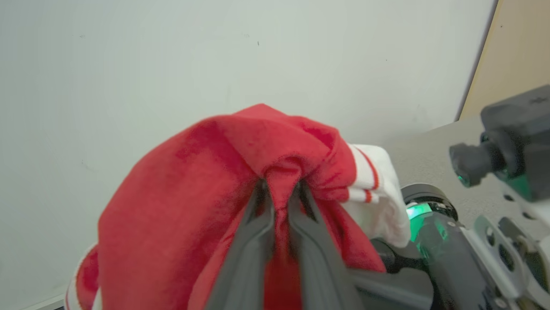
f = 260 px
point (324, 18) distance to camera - 762 millimetres.
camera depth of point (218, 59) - 620 millimetres.
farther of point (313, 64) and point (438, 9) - Point (438, 9).
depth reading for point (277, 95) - 761 millimetres.
